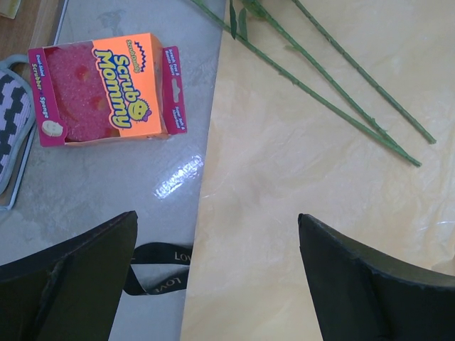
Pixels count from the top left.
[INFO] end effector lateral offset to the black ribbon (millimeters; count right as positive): -86
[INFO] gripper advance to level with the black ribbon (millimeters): 69
